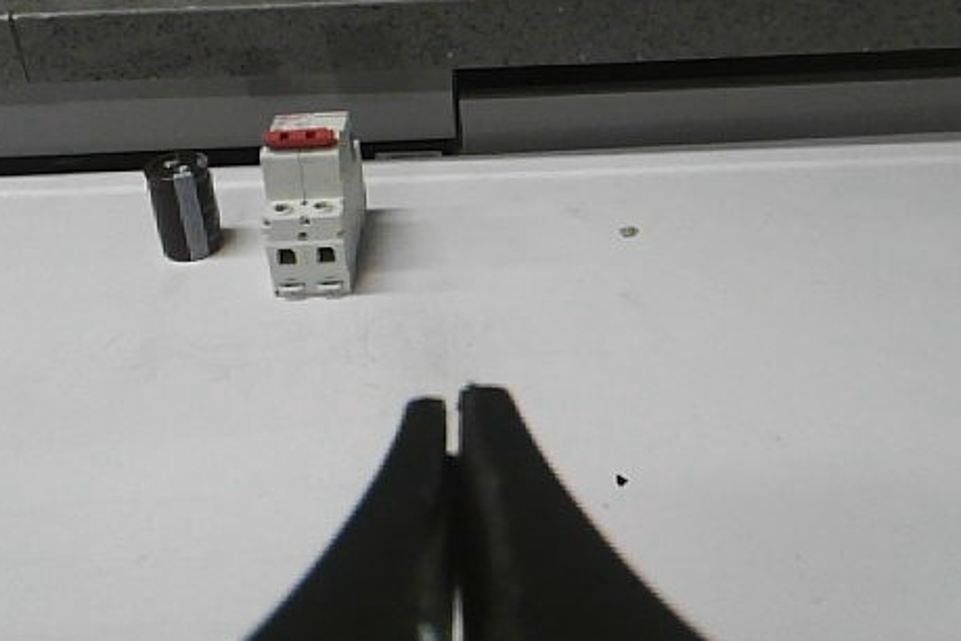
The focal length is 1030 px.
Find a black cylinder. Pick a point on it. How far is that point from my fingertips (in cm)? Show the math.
Where the fingertips would meet: at (478, 474), depth ~ 11.7 cm
Black cylinder: at (176, 174), depth ~ 48.0 cm
Ahead = object depth - fingertip depth = 48.0 - 11.7 = 36.3 cm
Right of the fingertips ~ -13.1 cm
Down from the fingertips ~ -4.0 cm
Distance = sqrt(ahead**2 + right**2 + down**2) = sqrt(36.3**2 + (-13.1)**2 + (-4.0)**2) = 38.8 cm
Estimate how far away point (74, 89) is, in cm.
57.2
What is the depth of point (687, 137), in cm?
58.9
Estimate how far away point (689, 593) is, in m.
0.313
